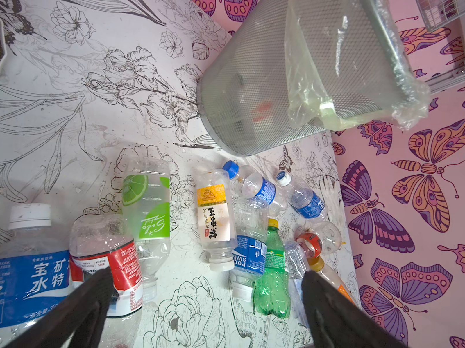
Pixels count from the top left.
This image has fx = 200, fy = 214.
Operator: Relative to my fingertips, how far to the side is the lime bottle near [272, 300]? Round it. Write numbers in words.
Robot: Eleven centimetres to the right
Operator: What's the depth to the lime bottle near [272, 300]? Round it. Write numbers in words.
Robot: Thirty-four centimetres
